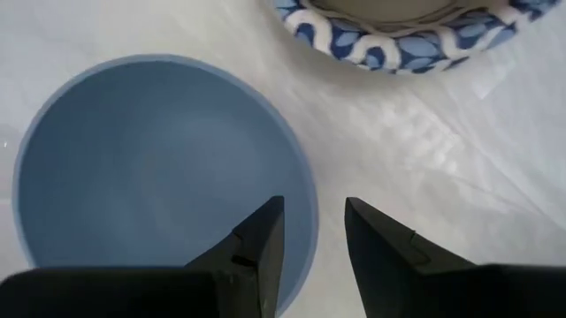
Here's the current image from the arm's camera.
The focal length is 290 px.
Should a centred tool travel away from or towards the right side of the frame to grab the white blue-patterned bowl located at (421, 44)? towards
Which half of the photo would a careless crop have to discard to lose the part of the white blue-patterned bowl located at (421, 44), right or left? right
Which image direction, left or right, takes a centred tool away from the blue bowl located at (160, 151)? right
